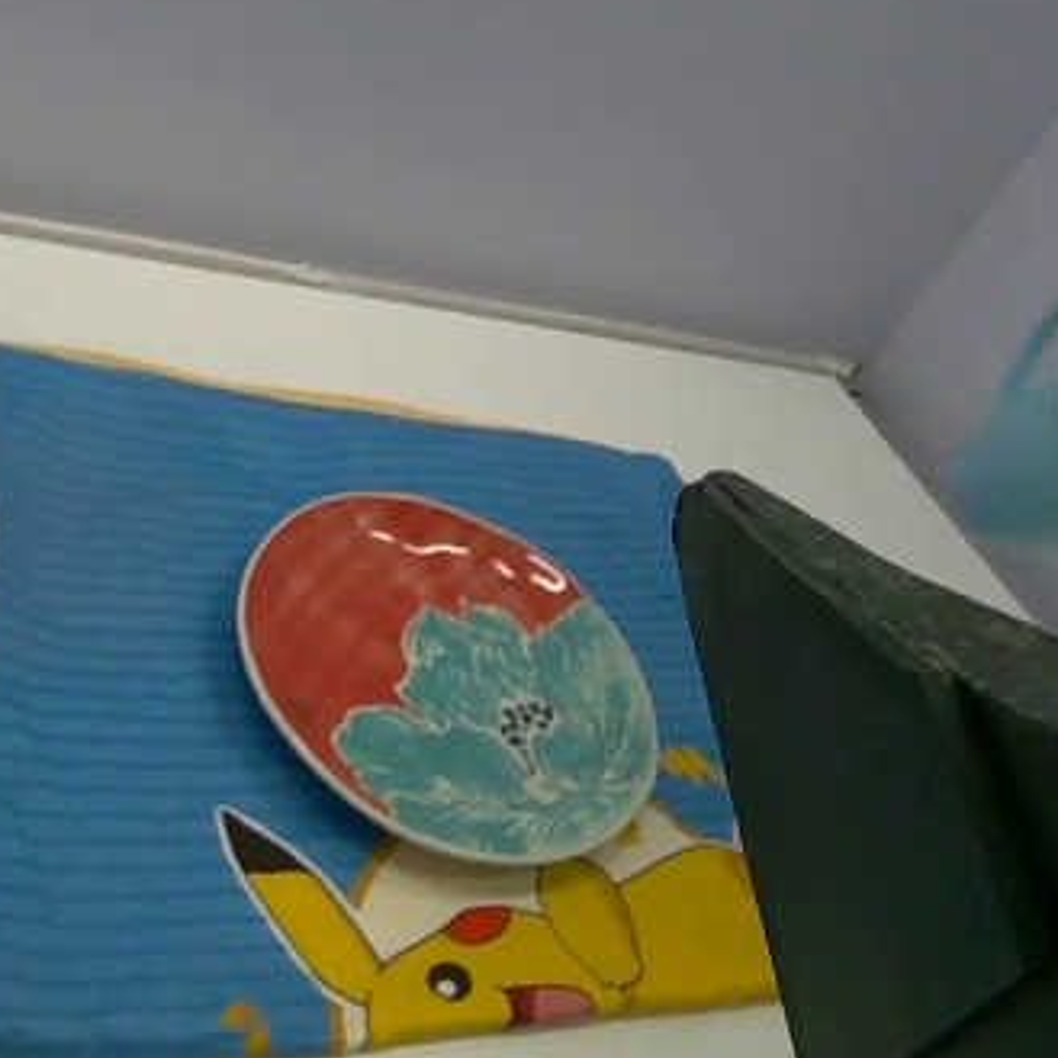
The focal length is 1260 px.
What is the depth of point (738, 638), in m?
0.13
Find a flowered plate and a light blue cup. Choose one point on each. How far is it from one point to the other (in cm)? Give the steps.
Flowered plate: pixel (426, 657), depth: about 61.2 cm
Light blue cup: pixel (1049, 474), depth: about 56.7 cm
Difference across the image: about 29.6 cm
Depth difference = 61.2 - 56.7 = 4.5 cm
Distance = sqrt(difference across the image^2 + depth difference^2) = sqrt(29.6^2 + 4.5^2) = 29.9 cm
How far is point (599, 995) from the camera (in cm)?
50.4
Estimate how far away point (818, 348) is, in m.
1.10
